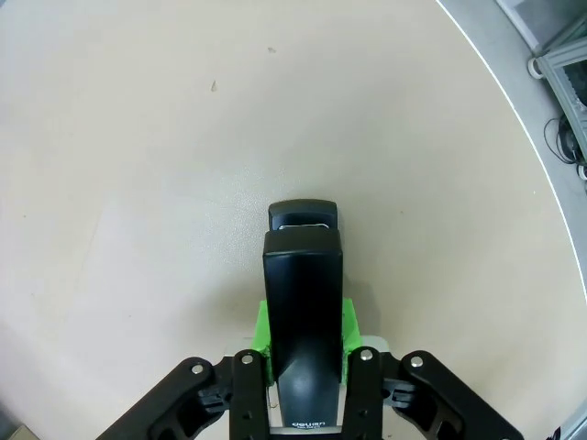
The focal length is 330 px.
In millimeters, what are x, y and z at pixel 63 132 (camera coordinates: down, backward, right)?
(-53, -150, -130)

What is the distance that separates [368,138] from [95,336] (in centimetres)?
19.7

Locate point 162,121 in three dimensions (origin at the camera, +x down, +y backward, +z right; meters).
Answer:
(-0.052, -0.152, -0.066)

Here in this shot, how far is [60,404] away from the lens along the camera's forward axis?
18.6 centimetres

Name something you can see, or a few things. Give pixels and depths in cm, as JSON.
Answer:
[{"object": "stapler", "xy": [304, 283], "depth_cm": 10.9}]

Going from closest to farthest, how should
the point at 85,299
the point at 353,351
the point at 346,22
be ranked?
the point at 353,351 → the point at 346,22 → the point at 85,299

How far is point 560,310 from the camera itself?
0.183 meters

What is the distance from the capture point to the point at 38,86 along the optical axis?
0.469ft

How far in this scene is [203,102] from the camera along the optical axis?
151 millimetres

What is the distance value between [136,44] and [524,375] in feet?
1.106

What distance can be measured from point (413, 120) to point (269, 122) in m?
0.072

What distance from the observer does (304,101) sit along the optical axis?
0.152 metres

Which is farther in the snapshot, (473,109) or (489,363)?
(489,363)

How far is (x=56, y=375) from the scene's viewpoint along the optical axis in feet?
0.591

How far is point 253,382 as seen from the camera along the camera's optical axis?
0.094 meters

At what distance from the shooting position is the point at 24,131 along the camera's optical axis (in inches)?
5.81

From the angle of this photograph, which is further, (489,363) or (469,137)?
(489,363)

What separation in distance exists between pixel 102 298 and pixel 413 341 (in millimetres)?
185
